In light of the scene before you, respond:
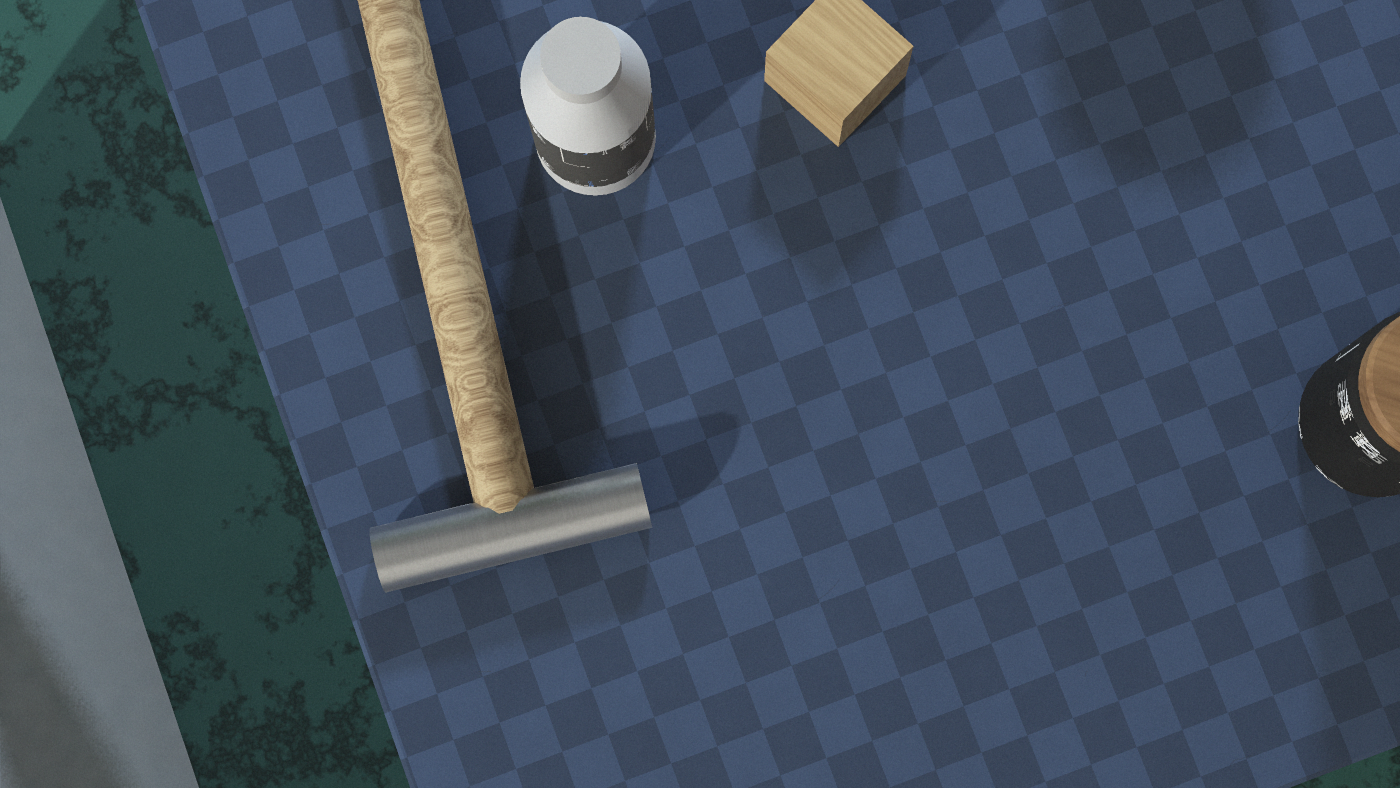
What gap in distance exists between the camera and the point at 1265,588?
3.379 feet

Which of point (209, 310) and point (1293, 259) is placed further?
point (209, 310)

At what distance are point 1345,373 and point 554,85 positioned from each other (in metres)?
0.316

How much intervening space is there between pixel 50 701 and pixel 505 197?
51.6cm

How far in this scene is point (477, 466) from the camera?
1.017m

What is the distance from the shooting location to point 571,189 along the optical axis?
41.59 inches

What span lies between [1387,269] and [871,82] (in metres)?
0.229

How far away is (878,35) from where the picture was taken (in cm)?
102.4

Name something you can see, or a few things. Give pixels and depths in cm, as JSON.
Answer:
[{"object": "hammer", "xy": [469, 352], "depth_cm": 102.2}, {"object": "block", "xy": [837, 64], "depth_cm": 102.3}]

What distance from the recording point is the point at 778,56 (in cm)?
102.3

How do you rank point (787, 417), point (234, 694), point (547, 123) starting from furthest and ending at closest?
point (234, 694) > point (787, 417) > point (547, 123)

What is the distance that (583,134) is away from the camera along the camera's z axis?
97.3 cm

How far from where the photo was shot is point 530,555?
1.019 m

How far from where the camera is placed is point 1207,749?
1.020m

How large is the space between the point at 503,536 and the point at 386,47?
0.681 feet

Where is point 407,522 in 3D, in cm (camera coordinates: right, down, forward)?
(-11.7, 5.1, 101.6)

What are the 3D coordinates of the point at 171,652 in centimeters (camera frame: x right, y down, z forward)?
(-36.2, 17.7, 174.6)

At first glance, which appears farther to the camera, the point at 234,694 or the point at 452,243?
the point at 234,694
